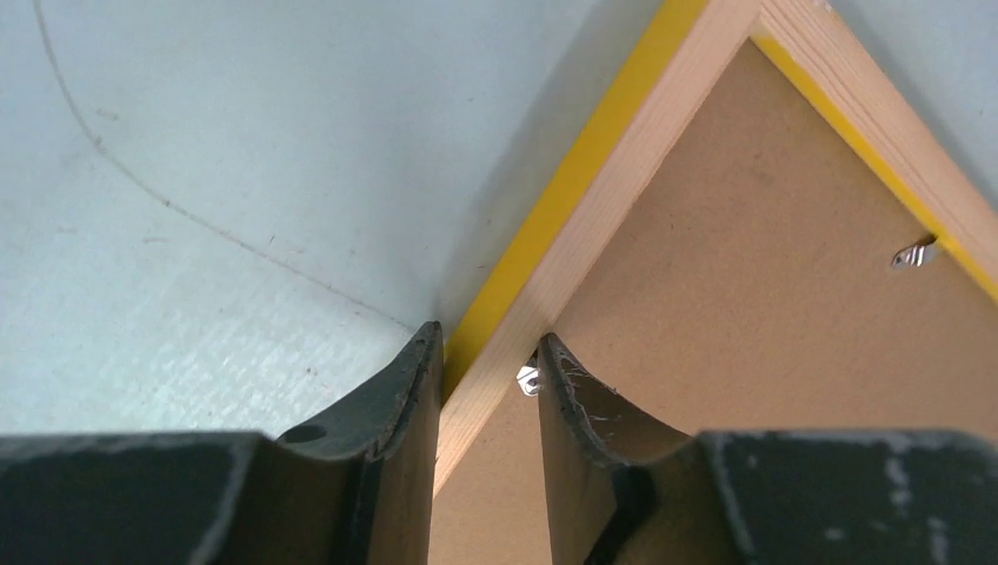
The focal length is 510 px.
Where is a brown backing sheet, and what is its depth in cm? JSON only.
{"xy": [746, 318], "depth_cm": 17.4}
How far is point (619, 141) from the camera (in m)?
0.128
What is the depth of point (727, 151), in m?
0.147
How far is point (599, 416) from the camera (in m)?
0.086
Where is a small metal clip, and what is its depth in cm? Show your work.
Location: (916, 253)
Edges: (893, 266), (937, 244)
Size in the image = √((937 - 893)² + (266 - 244)²) = 49 px
True size ≈ 1.9 cm
Depth = focal length · true size / size in the image = 510 · 1.9 / 49 = 19.8 cm
